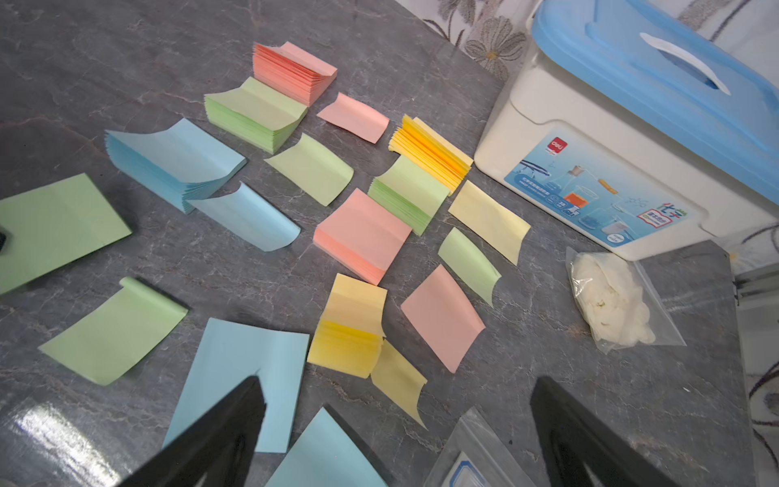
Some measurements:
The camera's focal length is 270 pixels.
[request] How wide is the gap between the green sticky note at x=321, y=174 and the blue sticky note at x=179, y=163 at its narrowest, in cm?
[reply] 2.2 cm
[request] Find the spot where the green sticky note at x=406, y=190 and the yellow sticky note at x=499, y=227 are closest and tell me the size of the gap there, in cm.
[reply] 1.3 cm
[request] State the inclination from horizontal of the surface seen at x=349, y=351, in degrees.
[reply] 41°
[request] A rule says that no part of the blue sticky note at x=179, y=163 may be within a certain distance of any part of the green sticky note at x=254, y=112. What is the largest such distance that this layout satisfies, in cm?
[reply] 1.4 cm
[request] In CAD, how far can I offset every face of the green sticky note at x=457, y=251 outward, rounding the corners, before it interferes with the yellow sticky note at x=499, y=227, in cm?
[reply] 2.1 cm
